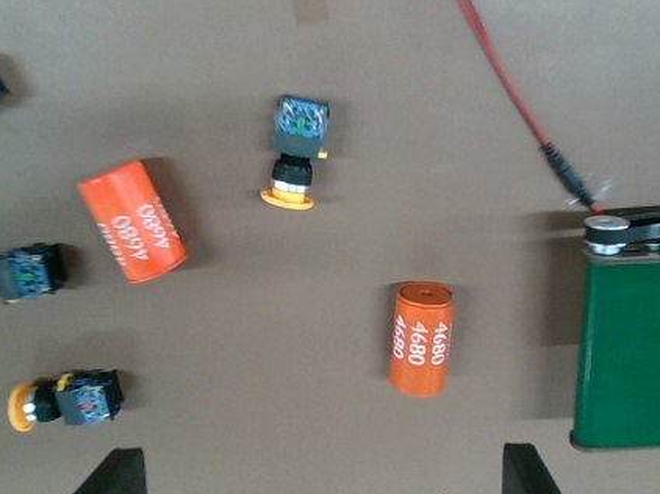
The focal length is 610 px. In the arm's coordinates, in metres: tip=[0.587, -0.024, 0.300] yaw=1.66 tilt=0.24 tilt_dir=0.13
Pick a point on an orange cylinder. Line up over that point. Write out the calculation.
Orange cylinder: pixel (122, 200)
Where the gripper would land: (346, 179)
Error right in the image ≈ -0.156 m
Error up in the image ≈ -0.001 m
Image right, in the arm's axes = (cos(yaw), sin(yaw)) = (cos(1.66), sin(1.66)) = (-0.089, 0.996)
Image up, in the arm's axes = (-sin(yaw), cos(yaw)) = (-0.996, -0.089)
Move = error right × image right + error up × image up = -0.156 × (-0.089, 0.996) + (-0.001) × (-0.996, -0.089) = (0.015, -0.155) m
New position = tip + move = (0.587, -0.024) + (0.015, -0.155) = (0.602, -0.179) m
Length of the move = √(0.015² + (-0.155)²) = 0.156 m
Lined up before the move (within 0.02 m)? 0.156 ≥ 0.02, so no
